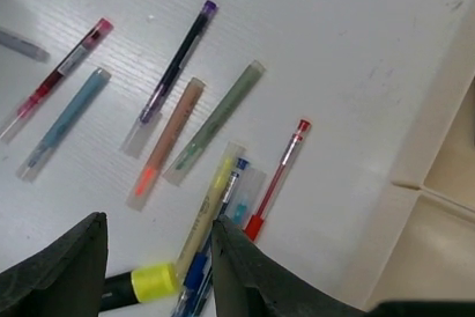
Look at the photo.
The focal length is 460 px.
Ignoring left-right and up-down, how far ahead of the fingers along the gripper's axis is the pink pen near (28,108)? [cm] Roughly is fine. 21 cm.
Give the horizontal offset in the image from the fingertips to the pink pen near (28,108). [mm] 124 mm to the left.
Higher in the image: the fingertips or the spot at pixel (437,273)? The fingertips.
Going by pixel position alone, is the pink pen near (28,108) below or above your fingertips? Above.
